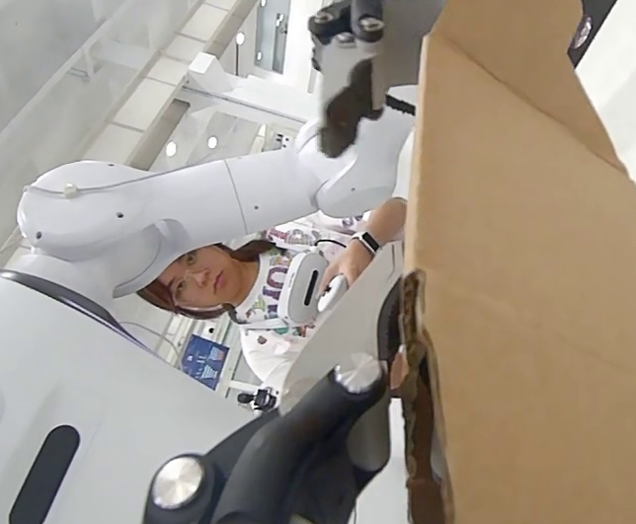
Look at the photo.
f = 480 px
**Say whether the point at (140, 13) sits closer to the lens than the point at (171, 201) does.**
No.

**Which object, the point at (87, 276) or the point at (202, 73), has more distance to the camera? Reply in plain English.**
Between the point at (202, 73) and the point at (87, 276), the one that lies farther from the camera is the point at (202, 73).

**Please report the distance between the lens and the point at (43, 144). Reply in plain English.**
The depth at the point at (43, 144) is 5.37 metres.

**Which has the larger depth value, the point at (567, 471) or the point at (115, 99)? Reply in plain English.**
For the point at (567, 471) versus the point at (115, 99), the deeper object is the point at (115, 99).

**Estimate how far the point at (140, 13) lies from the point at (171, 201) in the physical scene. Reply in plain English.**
Taking depth into account, the point at (171, 201) and the point at (140, 13) are 6.46 metres apart.

